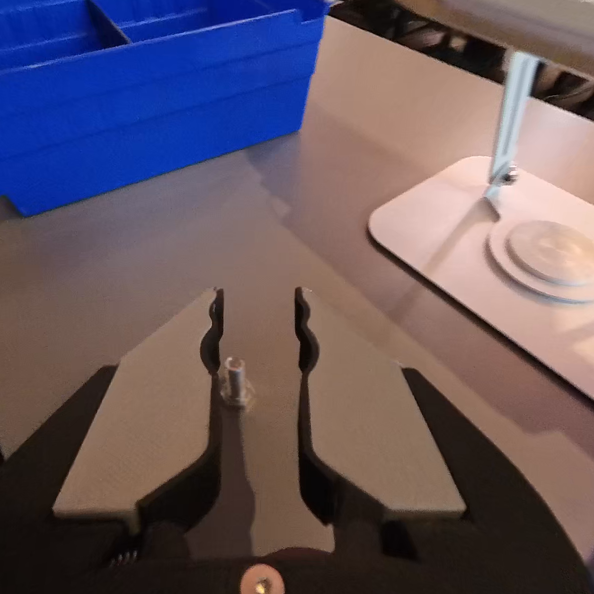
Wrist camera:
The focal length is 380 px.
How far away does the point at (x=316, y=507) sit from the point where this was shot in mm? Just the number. 73
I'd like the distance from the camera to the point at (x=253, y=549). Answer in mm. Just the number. 165
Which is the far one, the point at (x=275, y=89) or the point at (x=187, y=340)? point at (x=275, y=89)
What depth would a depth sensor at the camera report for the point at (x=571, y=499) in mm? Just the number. 194
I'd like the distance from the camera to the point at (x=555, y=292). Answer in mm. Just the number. 270
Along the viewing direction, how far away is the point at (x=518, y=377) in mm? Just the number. 235
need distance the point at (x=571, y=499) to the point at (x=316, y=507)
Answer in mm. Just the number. 187
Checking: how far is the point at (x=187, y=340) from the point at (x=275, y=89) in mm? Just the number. 306
